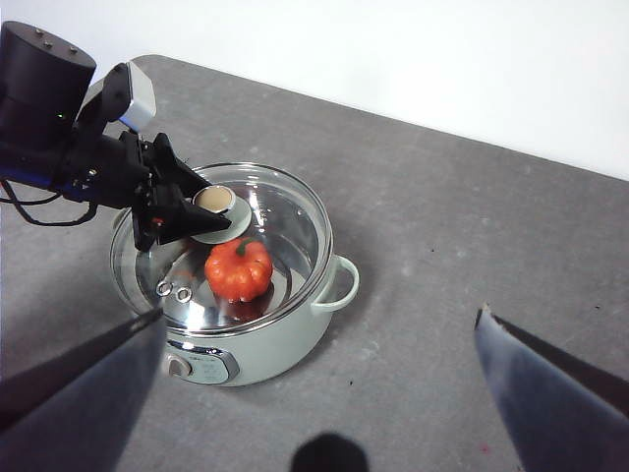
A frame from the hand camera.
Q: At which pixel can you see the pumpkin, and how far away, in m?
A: (239, 268), 0.512 meters
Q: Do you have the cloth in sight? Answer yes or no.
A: no
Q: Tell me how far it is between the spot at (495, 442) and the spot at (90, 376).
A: About 0.504 meters.
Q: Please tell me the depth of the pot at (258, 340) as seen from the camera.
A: 0.441 meters, roughly.
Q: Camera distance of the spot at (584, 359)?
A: Looks like 0.551 meters.
